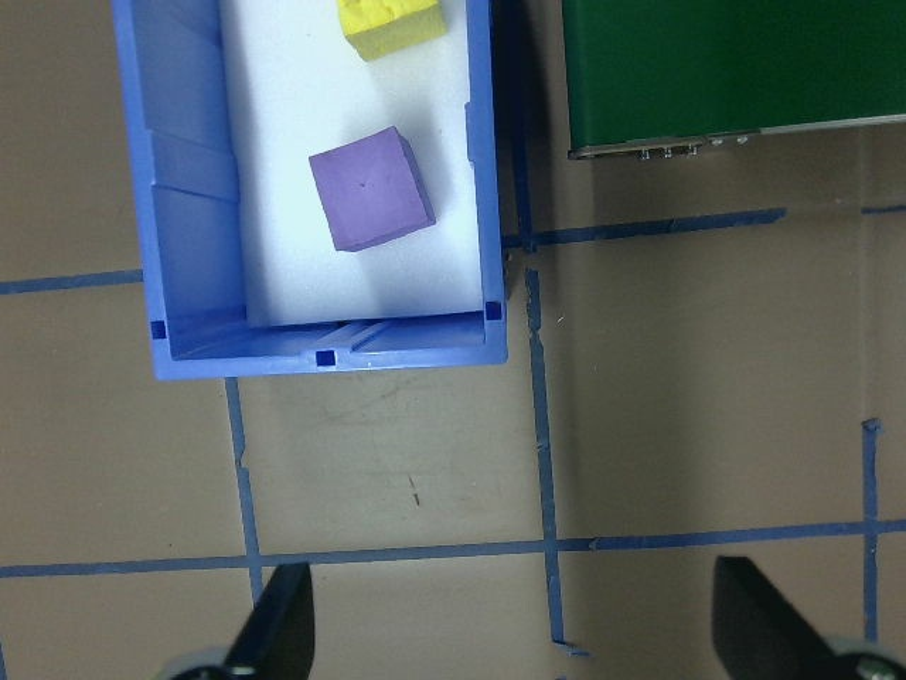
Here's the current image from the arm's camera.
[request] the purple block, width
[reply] 6.2 cm
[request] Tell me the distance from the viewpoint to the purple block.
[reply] 39.7 cm
